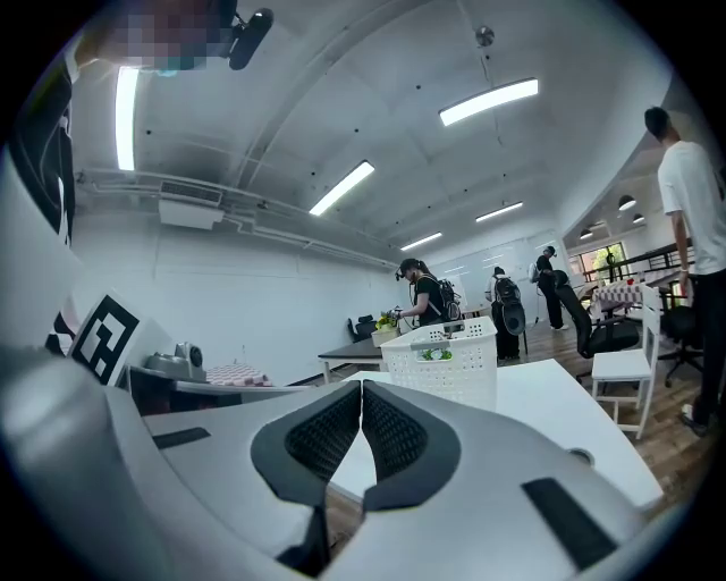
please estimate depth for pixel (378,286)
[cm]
546.5 cm
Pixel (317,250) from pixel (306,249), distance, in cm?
29.4 cm
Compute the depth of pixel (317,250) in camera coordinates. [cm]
367.4 cm
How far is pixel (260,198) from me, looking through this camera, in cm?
200.9 cm
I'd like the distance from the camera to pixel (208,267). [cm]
221.2 cm
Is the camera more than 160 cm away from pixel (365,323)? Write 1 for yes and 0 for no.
1
